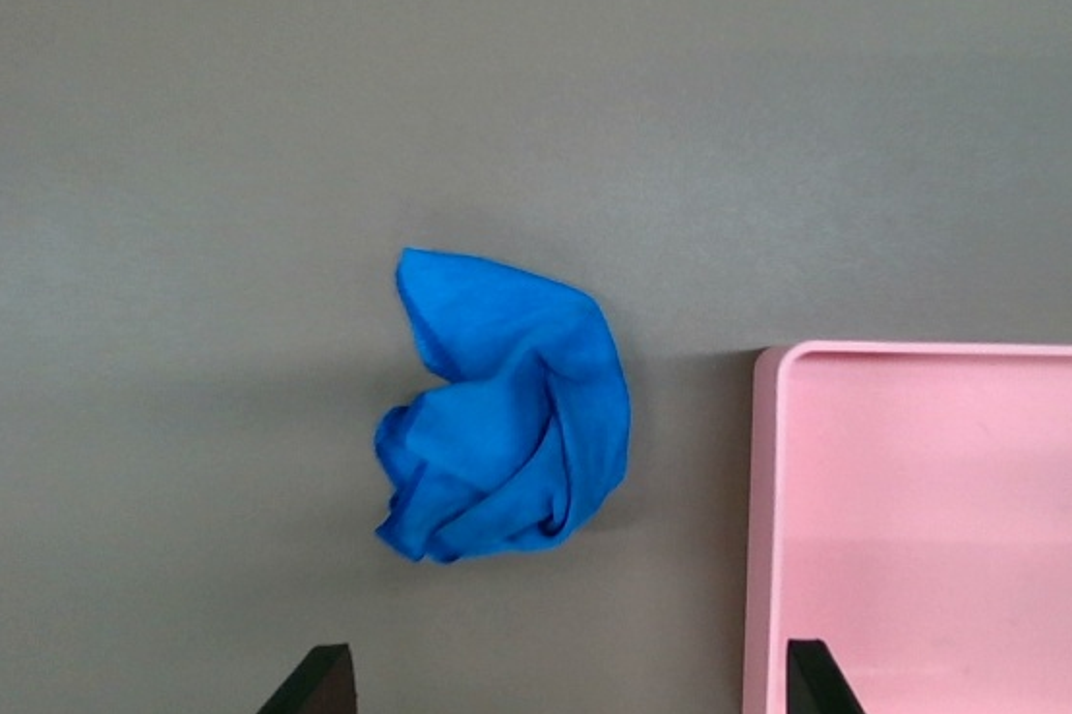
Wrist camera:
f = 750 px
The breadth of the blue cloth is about 0.109m.
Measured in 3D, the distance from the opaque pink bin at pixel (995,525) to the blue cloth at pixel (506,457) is 0.264m.
